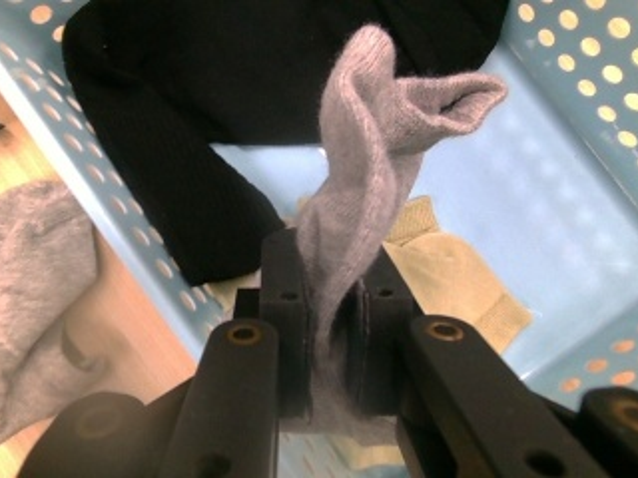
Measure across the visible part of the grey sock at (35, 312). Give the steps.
Real span: about 12.4 cm
Endpoints: (21, 429), (51, 182)
Span in the image = sqrt((51 - 21)^2 + (429 - 182)^2) = 249 px
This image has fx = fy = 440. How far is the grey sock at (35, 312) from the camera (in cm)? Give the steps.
Distance from the camera = focal length * real span / span in the image = 440 * 12.4 / 249 = 21.9 cm
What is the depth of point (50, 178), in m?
0.236
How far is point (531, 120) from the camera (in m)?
0.223
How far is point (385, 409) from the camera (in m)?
0.081
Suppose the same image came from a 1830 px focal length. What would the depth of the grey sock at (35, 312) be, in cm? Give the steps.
Distance from the camera = focal length * real span / span in the image = 1830 * 12.4 / 249 = 91.1 cm
